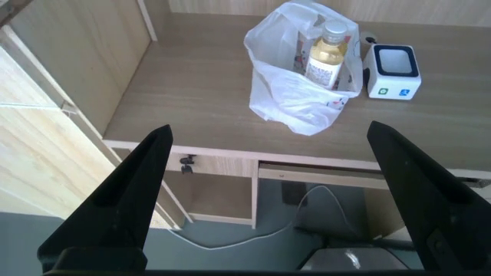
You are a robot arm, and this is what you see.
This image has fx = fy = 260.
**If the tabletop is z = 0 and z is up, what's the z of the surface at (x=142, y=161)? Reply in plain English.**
Its height is 32.7 centimetres.

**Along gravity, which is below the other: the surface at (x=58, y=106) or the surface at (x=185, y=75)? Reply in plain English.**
It's the surface at (x=185, y=75).

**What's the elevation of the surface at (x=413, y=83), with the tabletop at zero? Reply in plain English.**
It's 4.9 centimetres up.

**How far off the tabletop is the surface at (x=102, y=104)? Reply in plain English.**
Its height is 4.0 centimetres.

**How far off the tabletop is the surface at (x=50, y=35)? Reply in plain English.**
Its height is 19.3 centimetres.

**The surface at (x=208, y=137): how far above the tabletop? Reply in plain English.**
It's 0.0 centimetres up.

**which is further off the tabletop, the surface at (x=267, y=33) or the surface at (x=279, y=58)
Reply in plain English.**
It's the surface at (x=267, y=33).

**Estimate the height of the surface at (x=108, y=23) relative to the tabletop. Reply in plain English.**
It's 12.8 centimetres up.

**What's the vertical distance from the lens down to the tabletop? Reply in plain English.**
The camera is at 41.3 centimetres.

